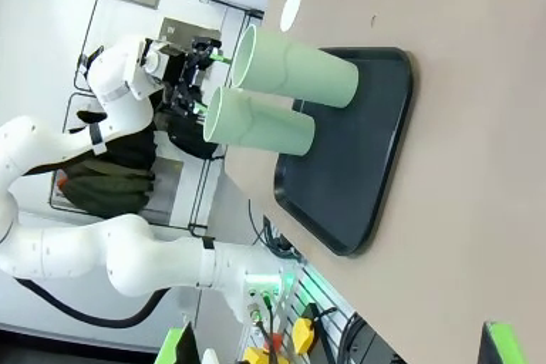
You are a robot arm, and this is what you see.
**How long is the mint cup at pixel (272, 63) physically?
(A) 4.3 centimetres
(B) 6.9 centimetres
(C) 11.0 centimetres
(D) 17.6 centimetres**
(D) 17.6 centimetres

**Set the gripper width for the mint cup at pixel (272, 63): how wide is it?
(A) 1.6 centimetres
(B) 7.1 centimetres
(C) 0.8 centimetres
(D) 3.4 centimetres**
(B) 7.1 centimetres

**What distance separates the black tray from the camera?
(A) 71.0 centimetres
(B) 43.0 centimetres
(C) 117.4 centimetres**
(A) 71.0 centimetres

**Tell me how far it is between the black tray at pixel (332, 189) and the mint cup at pixel (272, 63).
(A) 35.6 centimetres
(B) 10.4 centimetres
(C) 5.6 centimetres
(D) 19.2 centimetres**
(D) 19.2 centimetres

**Depth estimate for the mint cup at pixel (272, 63), please.
(A) 62.7 centimetres
(B) 126.5 centimetres
(C) 254.9 centimetres**
(A) 62.7 centimetres

